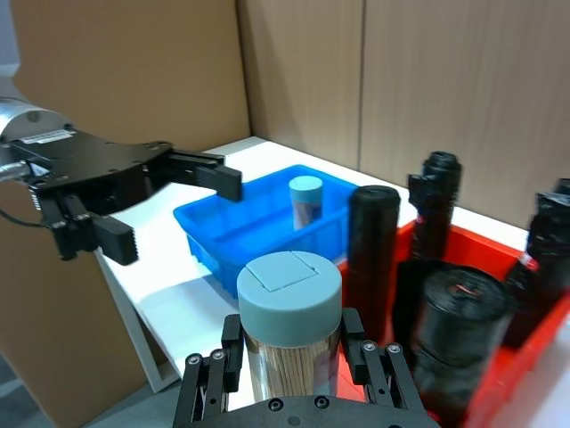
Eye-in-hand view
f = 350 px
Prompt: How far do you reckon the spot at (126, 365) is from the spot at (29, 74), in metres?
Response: Roughly 0.756 metres.

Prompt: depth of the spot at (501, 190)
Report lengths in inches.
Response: I'd estimate 21.0 inches.

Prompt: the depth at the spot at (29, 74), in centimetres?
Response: Around 63.1 centimetres.

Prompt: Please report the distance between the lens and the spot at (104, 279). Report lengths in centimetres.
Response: 82.5 centimetres.

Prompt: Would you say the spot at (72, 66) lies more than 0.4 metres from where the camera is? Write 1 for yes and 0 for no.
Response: 1

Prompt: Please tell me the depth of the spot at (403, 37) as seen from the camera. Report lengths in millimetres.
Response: Around 567 millimetres.

